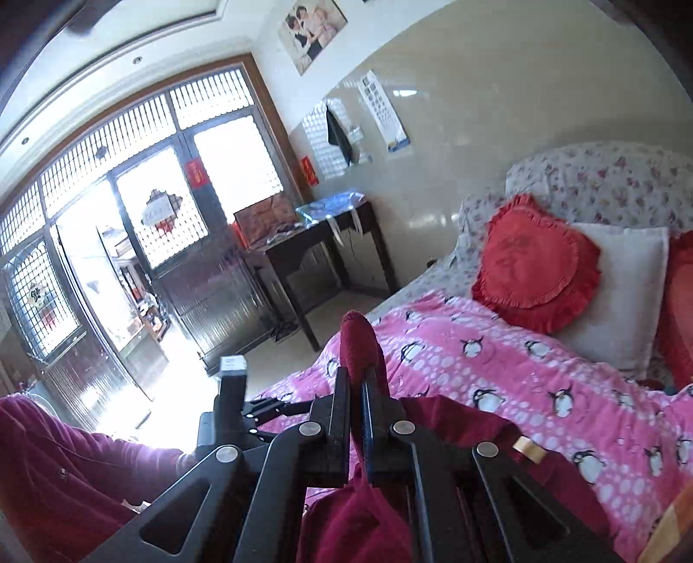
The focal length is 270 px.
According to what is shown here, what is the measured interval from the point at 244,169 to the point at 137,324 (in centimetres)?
207.0

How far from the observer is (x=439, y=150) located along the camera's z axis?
111.8cm

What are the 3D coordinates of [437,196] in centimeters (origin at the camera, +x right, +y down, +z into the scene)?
(48.6, -60.8, 131.0)

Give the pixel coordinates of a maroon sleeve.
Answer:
(65,467)

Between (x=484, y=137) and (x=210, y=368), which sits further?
(x=210, y=368)

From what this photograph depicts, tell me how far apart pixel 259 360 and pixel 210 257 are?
0.993 meters

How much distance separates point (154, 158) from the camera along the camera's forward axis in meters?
1.625

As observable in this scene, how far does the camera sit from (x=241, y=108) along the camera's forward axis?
190.7 cm

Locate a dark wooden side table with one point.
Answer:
[329,242]

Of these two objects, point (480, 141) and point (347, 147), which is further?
point (347, 147)

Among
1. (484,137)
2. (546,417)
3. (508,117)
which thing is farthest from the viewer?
(484,137)

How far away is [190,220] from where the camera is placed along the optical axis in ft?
6.375

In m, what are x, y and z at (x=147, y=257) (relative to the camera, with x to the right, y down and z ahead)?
(-1.715, -0.429, 1.789)

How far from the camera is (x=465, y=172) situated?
1.075 metres

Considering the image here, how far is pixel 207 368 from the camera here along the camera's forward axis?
224.0 cm

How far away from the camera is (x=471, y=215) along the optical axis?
0.856m

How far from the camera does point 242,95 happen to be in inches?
73.92

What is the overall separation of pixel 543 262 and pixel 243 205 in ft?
7.643

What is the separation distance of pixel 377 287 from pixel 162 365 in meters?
2.450
